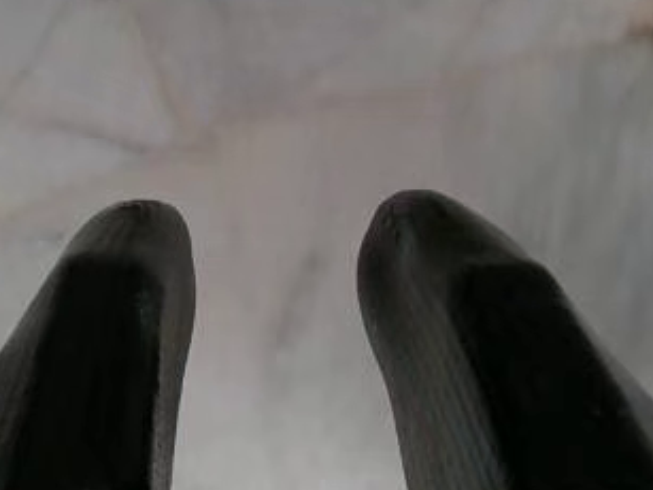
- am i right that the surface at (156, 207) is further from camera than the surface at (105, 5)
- no
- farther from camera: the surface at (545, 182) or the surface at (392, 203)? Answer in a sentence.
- Of the surface at (545, 182) and the surface at (392, 203), the one with the larger depth is the surface at (545, 182).
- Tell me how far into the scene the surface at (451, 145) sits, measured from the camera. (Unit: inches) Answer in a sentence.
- The camera sees the surface at (451, 145) at a depth of 27.8 inches.
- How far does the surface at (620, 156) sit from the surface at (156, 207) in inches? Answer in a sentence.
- The distance of the surface at (156, 207) from the surface at (620, 156) is about 25.2 inches.
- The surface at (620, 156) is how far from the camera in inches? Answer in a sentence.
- The camera sees the surface at (620, 156) at a depth of 27.3 inches.
